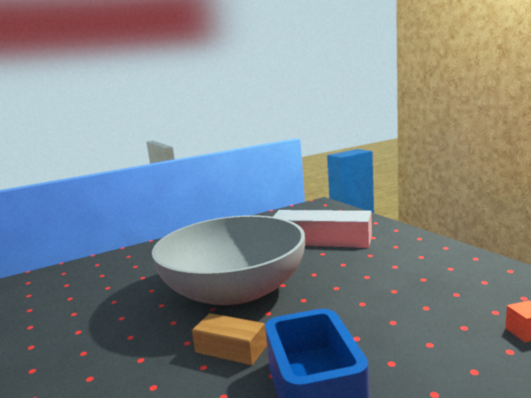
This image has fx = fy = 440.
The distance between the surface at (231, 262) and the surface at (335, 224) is 14.8 centimeters.
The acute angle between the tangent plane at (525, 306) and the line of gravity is 90°.
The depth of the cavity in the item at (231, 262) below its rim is 5.7 centimeters.
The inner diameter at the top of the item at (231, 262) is 15.9 centimeters.
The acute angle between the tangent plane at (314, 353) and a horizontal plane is 1°.
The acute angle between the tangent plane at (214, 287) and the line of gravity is 14°.
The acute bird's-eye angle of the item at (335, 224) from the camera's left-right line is 18°.
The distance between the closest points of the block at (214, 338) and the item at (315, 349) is 1.4 centimeters.
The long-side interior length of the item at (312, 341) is 7.1 centimeters.
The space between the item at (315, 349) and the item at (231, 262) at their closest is 5.7 centimeters.
